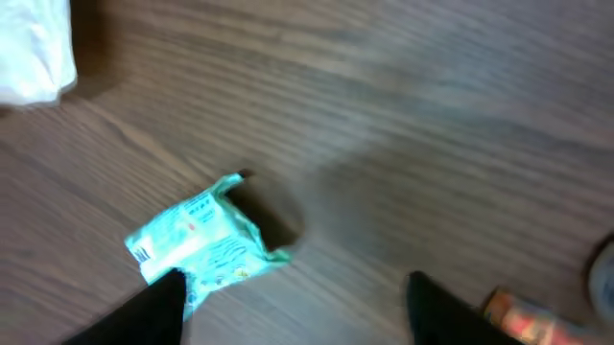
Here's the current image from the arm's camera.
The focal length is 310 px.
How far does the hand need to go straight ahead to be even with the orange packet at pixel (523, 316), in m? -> 0.046 metres
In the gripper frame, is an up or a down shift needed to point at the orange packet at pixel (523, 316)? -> Down
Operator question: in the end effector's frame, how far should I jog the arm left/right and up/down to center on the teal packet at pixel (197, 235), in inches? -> Left: 2.6 inches and down: 1.8 inches
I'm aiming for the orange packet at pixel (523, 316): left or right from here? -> Right
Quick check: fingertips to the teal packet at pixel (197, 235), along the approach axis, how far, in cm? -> 8.7 centimetres
